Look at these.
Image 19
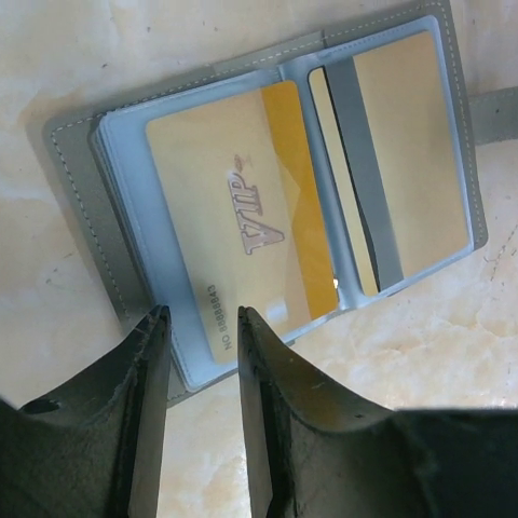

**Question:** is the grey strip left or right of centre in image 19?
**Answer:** right

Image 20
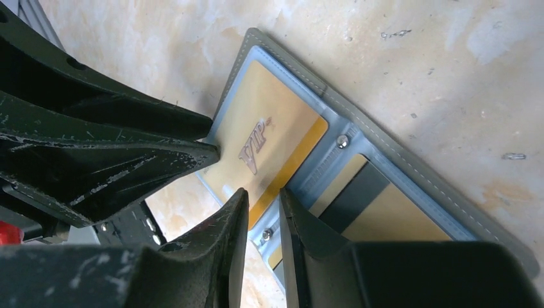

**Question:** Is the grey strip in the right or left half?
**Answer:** right

